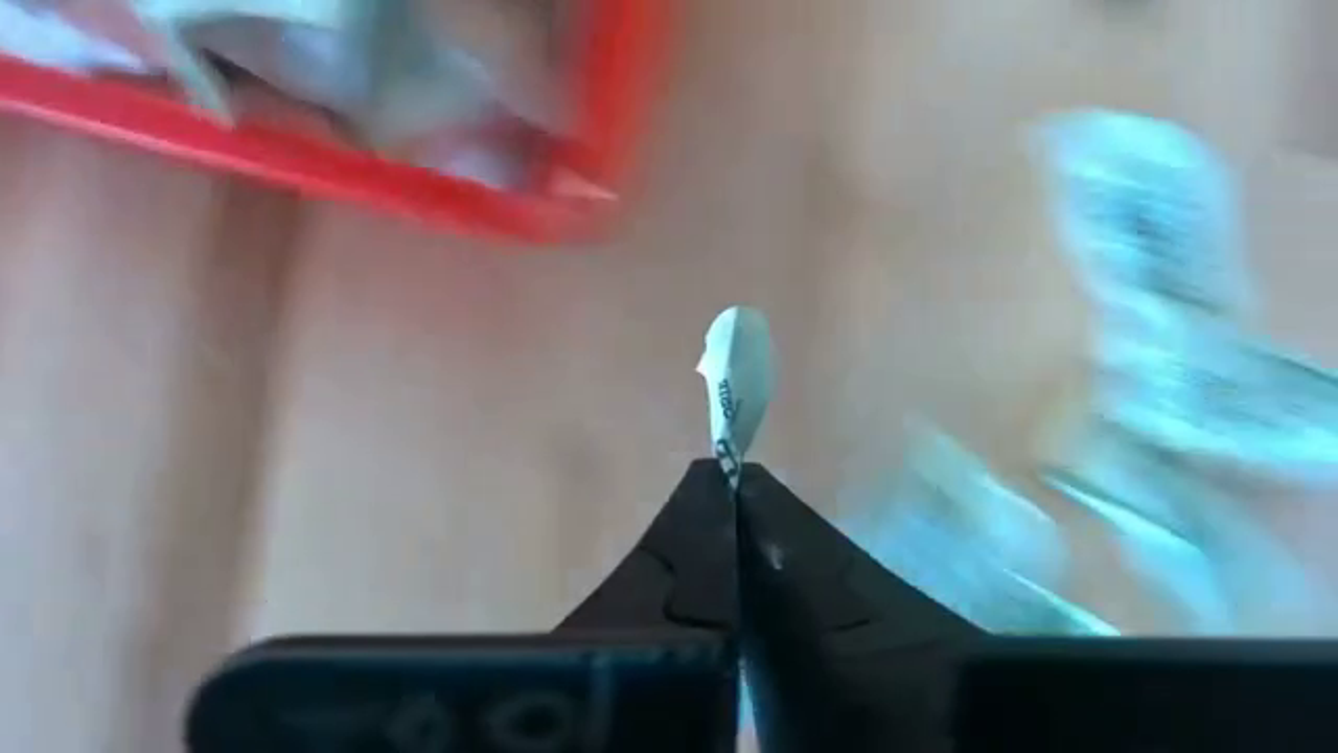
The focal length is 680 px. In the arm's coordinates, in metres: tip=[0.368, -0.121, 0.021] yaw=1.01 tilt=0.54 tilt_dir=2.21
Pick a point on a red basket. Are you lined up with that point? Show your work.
Red basket: pixel (523, 212)
Going straight down, the gripper lands at: (709, 499)
Offset right in the picture ~ -0.036 m
Offset up in the picture ~ 0.051 m
Picture right, in the arm's axes = (cos(yaw), sin(yaw)) = (cos(1.01), sin(1.01)) = (0.532, 0.847)
Picture up, in the arm's axes = (-sin(yaw), cos(yaw)) = (-0.847, 0.532)
Move = offset right * picture right + offset up * picture up = -0.036 * (0.532, 0.847) + 0.051 * (-0.847, 0.532) = (-0.062, -0.003) m
Goal = tip + move = (0.368, -0.121) + (-0.062, -0.003) = (0.306, -0.124) m
Length of the move = sqrt((-0.062)**2 + (-0.003)**2) = 0.062 m
Lined up (within 0.02 m)? 0.062 >= 0.02, so no
